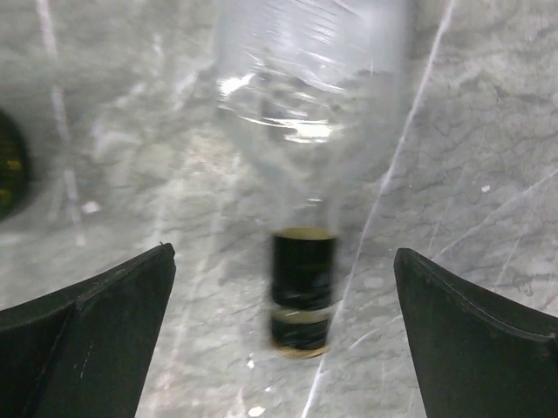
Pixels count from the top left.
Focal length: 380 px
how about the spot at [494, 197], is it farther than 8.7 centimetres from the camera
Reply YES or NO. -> YES
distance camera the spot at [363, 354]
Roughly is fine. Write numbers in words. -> twenty centimetres
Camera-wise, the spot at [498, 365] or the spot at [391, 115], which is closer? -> the spot at [498, 365]
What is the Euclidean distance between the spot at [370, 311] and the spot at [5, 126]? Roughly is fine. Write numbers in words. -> twenty centimetres
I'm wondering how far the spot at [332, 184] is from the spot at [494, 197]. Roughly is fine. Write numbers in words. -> eight centimetres
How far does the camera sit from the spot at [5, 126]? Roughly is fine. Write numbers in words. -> eighteen centimetres
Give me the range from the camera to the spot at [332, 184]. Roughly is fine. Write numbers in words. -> nineteen centimetres
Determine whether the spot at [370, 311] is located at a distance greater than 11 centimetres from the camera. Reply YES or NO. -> YES
